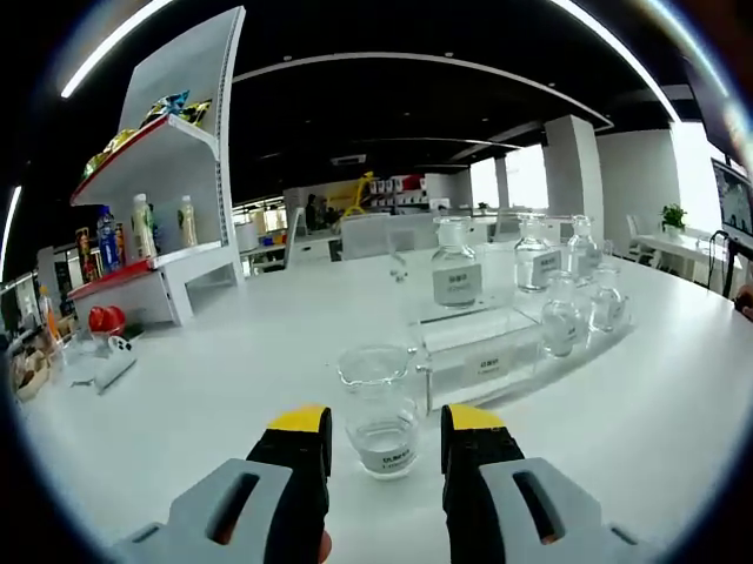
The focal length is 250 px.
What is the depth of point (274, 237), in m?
2.507
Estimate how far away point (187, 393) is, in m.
0.218
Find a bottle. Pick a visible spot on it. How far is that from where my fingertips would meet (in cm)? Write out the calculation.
Where the fingertips would meet: pixel (379, 382), depth ~ 12.4 cm
Bottle: pixel (455, 275), depth ~ 21.8 cm
Ahead = object depth - fingertip depth = 21.8 - 12.4 = 9.4 cm
Right of the fingertips ~ 6.7 cm
Down from the fingertips ~ -6.0 cm
Straight-line distance = sqrt(ahead**2 + right**2 + down**2) = sqrt(9.4**2 + 6.7**2 + (-6.0)**2) = 13.0 cm
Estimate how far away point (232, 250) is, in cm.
73.4
